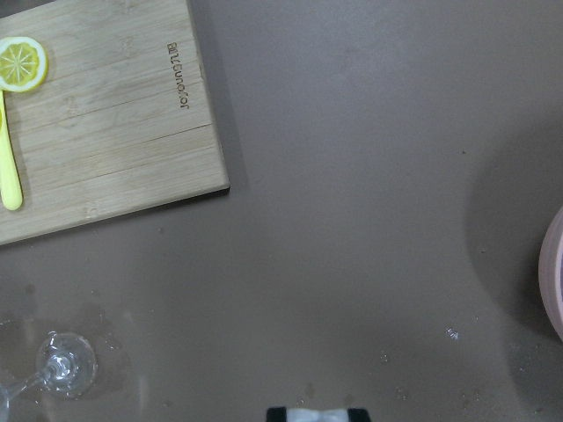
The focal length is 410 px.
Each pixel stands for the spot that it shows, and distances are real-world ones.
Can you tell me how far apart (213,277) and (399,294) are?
7.25 inches

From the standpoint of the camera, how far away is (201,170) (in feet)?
1.32

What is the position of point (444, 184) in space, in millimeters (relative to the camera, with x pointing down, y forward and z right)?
(-24, 388, 155)

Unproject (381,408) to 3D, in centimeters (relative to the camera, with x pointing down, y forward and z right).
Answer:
(18.9, 38.5, 9.4)

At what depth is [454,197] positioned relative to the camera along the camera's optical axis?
1.267 ft

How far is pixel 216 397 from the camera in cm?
40.6

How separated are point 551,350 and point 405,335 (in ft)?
0.42

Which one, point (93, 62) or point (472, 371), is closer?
point (472, 371)

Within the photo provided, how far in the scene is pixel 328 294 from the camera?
39.7cm

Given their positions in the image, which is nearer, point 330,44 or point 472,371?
point 472,371

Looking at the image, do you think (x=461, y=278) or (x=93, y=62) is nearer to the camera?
(x=461, y=278)

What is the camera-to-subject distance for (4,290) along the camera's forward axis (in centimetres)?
44.2

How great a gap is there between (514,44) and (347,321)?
1.015 feet

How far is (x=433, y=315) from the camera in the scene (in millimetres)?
383

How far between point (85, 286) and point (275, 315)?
8.06 inches

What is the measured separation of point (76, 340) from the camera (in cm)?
42.8

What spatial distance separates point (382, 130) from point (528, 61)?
0.490 feet

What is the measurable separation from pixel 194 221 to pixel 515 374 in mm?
337

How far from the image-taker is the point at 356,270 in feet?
1.29

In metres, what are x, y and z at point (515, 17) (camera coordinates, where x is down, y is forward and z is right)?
(-0.184, 0.387, 0.223)

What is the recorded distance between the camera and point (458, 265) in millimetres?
383
